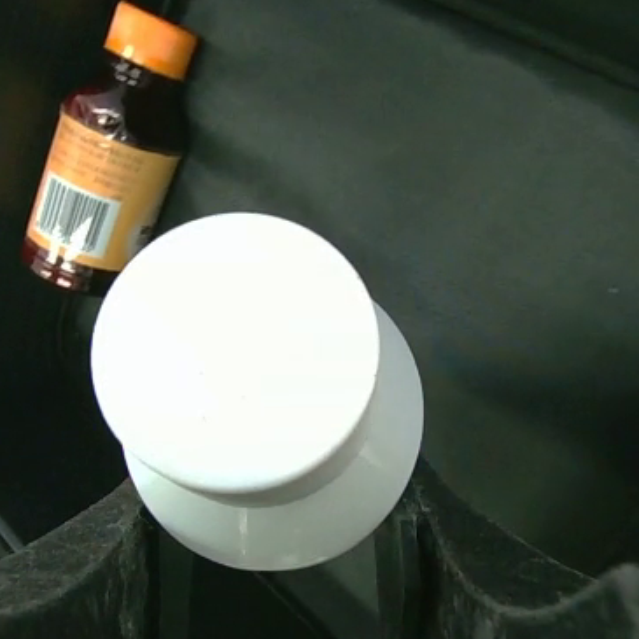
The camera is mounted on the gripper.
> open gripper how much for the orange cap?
About 16 millimetres
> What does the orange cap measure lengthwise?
About 28 millimetres
